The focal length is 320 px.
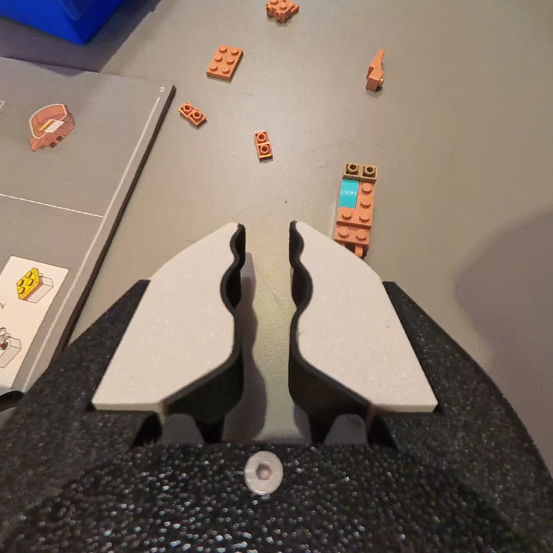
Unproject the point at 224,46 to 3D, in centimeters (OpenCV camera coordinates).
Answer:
(-3.3, -14.7, 19.3)

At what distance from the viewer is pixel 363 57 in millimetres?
195

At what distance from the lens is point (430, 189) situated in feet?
0.557

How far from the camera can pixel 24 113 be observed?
18.4 cm

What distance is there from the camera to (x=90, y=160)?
0.175 meters

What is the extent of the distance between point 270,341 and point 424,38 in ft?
0.697

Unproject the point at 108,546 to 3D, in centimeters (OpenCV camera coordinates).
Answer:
(-2.2, 3.5, 4.4)

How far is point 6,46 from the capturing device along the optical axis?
202 millimetres

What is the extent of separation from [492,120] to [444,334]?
6.53 inches

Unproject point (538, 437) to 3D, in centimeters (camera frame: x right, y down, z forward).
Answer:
(10.6, 6.4, 13.9)

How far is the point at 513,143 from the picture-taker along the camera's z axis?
0.176 metres

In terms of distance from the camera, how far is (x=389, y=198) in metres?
0.169

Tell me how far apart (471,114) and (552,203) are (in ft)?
0.214

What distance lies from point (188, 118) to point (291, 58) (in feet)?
0.256

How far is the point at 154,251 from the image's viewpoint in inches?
6.43

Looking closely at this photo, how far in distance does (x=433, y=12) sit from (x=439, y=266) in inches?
7.01

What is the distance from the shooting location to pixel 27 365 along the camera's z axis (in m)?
0.144

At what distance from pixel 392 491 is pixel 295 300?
0.098 metres
